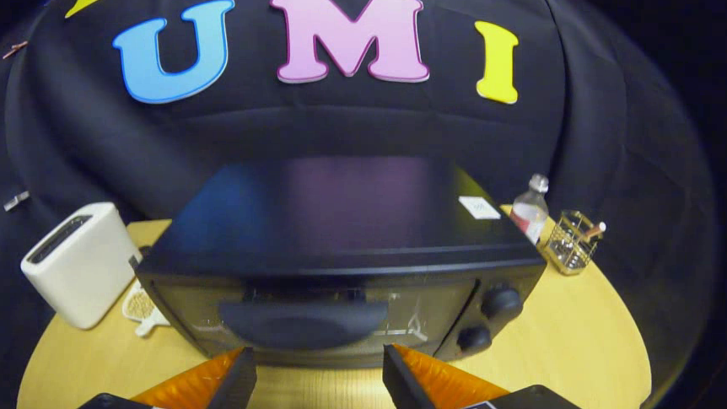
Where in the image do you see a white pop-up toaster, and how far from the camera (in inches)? (81, 263), 9.7 in
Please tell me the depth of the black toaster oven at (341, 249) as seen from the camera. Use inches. Maybe 7.2 in.
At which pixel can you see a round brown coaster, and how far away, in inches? I can't find the round brown coaster in this picture.
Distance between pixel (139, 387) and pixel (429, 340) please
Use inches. They're about 13.8 in apart.
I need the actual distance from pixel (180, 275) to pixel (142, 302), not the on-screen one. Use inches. It's about 11.3 in.
